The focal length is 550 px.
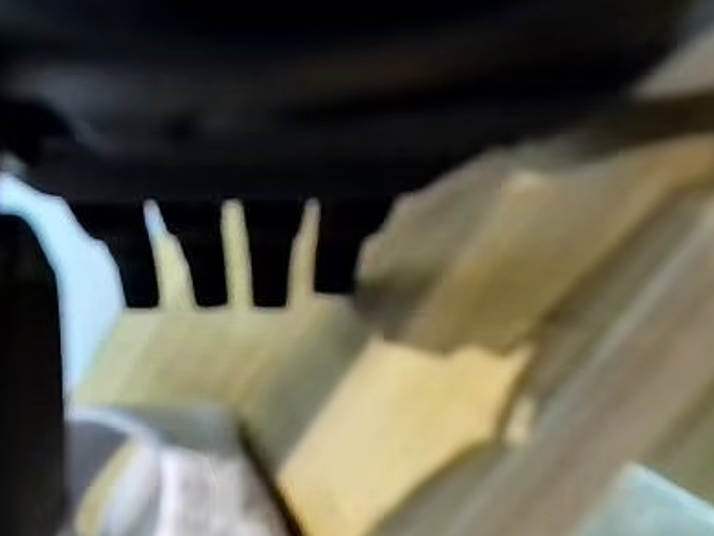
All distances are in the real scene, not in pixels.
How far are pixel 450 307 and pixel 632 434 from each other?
0.034 meters

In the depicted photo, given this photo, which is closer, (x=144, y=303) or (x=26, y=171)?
(x=26, y=171)

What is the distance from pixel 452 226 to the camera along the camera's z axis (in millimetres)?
112

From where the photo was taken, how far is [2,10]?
43mm

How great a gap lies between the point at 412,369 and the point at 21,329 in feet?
0.236

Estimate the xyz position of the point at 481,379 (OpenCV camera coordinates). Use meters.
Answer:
(0.021, 0.019, 0.097)

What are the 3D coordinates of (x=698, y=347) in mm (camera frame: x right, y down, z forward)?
(47, 12, 86)

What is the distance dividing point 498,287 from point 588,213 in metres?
0.018

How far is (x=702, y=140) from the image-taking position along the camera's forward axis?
0.269 feet

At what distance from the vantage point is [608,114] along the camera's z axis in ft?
0.297

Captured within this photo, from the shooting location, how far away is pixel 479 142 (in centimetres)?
6.7

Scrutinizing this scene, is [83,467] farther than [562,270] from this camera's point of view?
Yes

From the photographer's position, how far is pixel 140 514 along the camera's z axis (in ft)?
0.456

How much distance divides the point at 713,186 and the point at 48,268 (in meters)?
0.088

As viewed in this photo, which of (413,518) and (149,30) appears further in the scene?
(413,518)

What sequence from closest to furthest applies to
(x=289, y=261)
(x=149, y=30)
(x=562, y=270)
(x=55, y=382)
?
1. (x=149, y=30)
2. (x=55, y=382)
3. (x=562, y=270)
4. (x=289, y=261)

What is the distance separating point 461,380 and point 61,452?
0.068 meters

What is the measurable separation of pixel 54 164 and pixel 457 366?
0.242ft

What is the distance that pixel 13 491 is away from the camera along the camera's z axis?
6.7cm

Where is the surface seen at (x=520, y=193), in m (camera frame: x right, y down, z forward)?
(0.027, -0.012, 0.100)

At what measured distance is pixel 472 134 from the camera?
0.217ft

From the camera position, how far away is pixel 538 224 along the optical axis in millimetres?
97

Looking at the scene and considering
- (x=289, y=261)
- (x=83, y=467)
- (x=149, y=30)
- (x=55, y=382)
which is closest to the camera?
(x=149, y=30)
